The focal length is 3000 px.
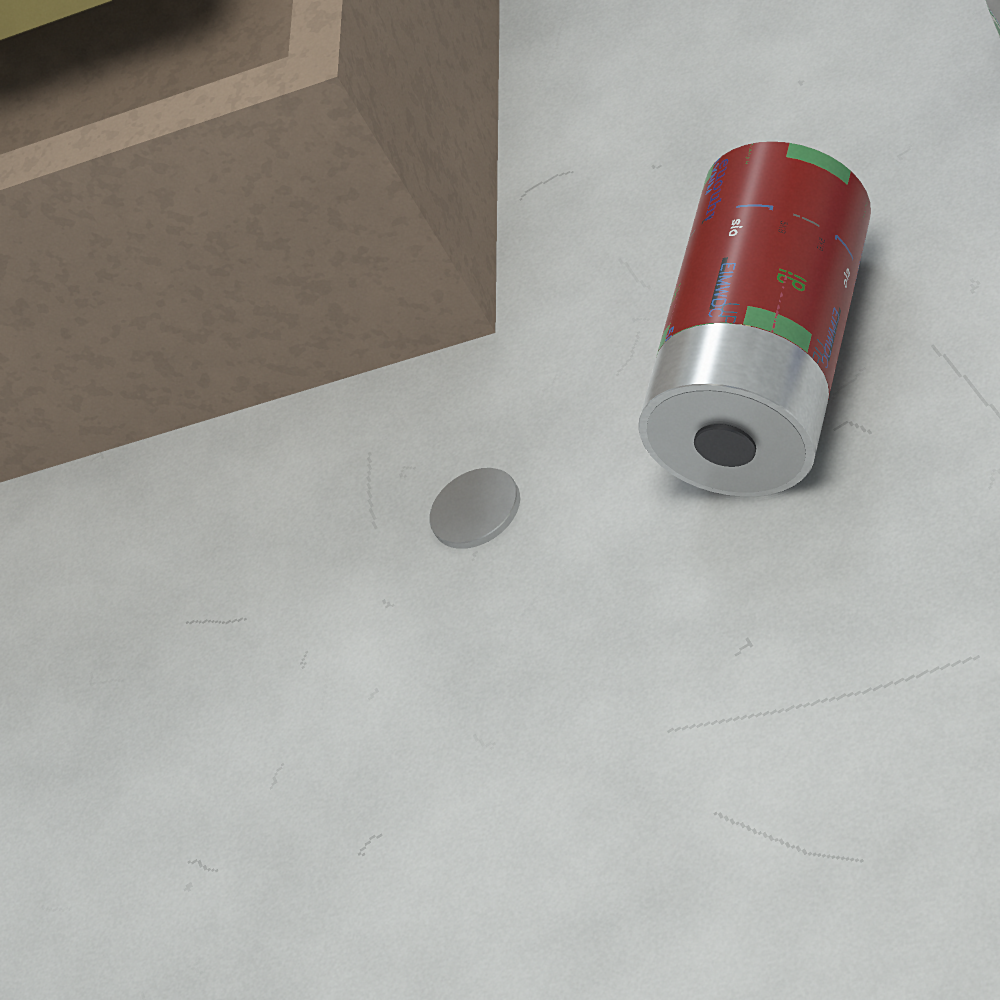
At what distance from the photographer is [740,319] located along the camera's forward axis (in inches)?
21.49

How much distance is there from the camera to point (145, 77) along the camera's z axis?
0.727 m

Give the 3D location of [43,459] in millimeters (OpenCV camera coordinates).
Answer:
(-99, -9, 651)

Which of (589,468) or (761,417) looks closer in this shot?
(761,417)

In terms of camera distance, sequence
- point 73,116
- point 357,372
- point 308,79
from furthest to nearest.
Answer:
point 73,116 > point 357,372 > point 308,79

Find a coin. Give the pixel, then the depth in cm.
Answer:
[474, 508], 58.8 cm

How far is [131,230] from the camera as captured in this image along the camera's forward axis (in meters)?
0.600

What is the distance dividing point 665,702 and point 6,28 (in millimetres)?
266

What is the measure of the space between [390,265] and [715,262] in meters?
0.079

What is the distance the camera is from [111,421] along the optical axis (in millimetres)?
642

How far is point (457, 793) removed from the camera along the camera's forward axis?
54.6cm

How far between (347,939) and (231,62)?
0.852 ft

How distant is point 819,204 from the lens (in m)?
0.564

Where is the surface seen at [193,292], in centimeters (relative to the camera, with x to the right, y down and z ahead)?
(-6.3, -4.2, 61.3)

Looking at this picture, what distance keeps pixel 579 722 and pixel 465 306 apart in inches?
4.28

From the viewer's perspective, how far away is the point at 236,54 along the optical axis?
0.717 meters

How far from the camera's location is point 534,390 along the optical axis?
0.605 m

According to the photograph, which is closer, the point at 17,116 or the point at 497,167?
the point at 497,167
